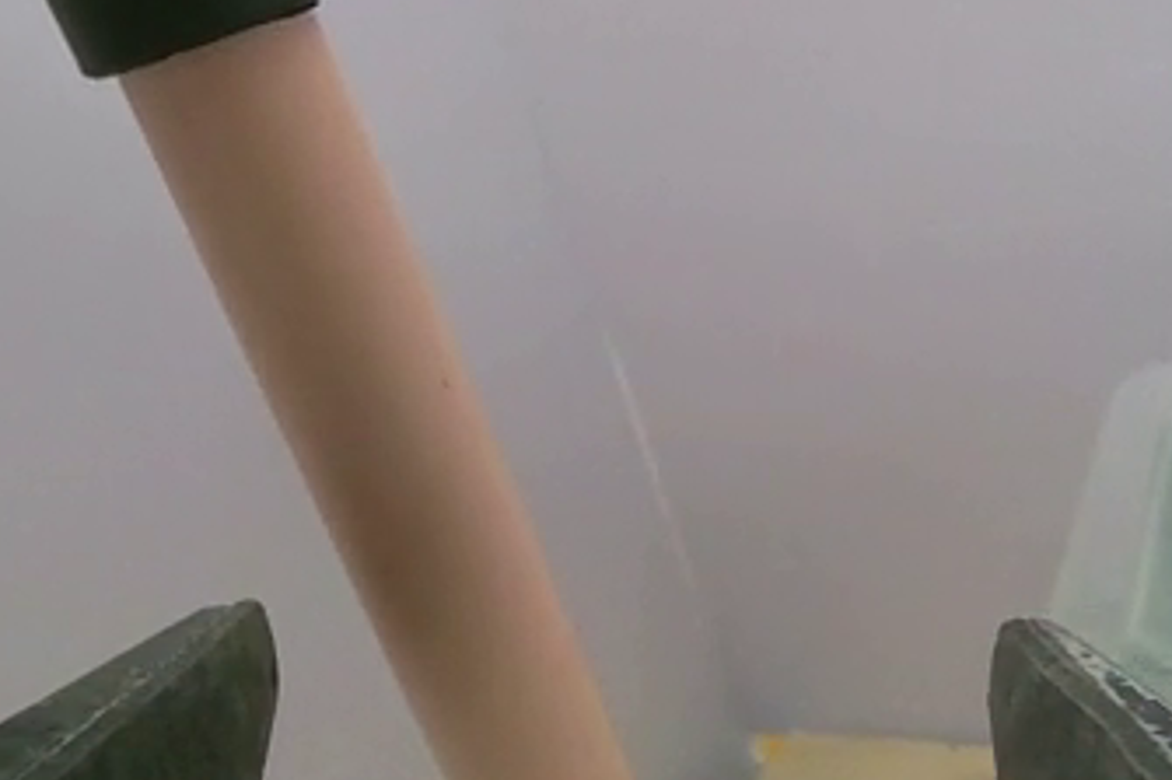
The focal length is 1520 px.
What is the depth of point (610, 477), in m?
0.66
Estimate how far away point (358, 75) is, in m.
0.56
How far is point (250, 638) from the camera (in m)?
0.14
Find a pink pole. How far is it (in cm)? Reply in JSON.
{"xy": [246, 113], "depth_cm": 13.5}
